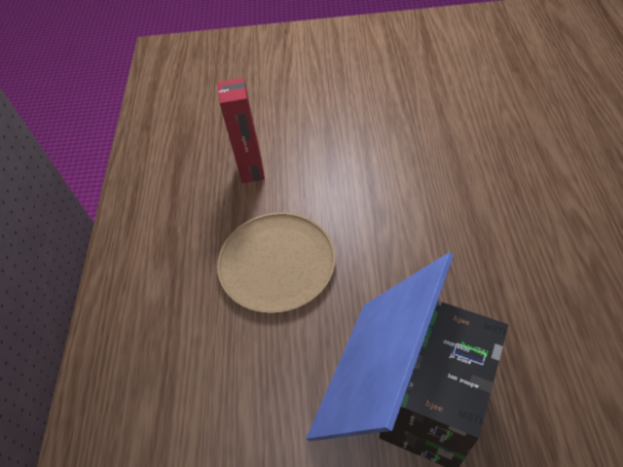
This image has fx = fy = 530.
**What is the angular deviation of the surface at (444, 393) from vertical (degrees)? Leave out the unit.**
90

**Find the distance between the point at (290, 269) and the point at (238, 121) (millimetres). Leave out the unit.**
176

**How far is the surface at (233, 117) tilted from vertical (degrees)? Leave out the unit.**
0

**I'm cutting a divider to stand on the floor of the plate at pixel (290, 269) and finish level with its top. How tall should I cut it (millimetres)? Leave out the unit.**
7

